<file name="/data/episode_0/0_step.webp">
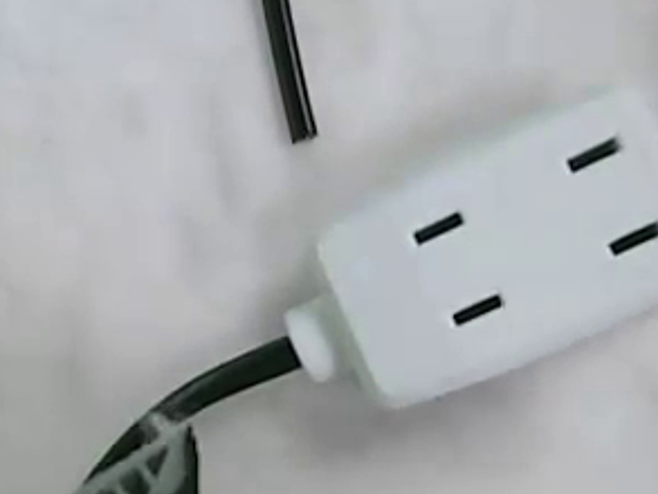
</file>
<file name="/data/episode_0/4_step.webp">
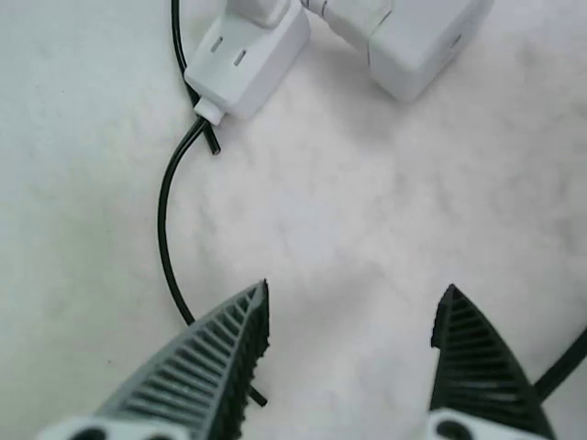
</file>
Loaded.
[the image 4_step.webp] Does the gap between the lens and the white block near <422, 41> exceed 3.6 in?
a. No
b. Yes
b
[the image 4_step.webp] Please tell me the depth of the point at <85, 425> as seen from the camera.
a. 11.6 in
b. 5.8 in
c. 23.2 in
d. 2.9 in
d
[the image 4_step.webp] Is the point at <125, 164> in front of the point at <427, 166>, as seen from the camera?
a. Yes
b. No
b
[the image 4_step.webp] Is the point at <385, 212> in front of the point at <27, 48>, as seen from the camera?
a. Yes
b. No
a
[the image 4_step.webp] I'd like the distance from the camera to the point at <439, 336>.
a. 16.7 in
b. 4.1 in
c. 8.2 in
b
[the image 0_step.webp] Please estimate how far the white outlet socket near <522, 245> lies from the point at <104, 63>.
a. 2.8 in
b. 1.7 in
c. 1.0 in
a
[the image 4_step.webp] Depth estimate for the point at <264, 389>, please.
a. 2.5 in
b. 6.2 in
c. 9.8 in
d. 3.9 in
b
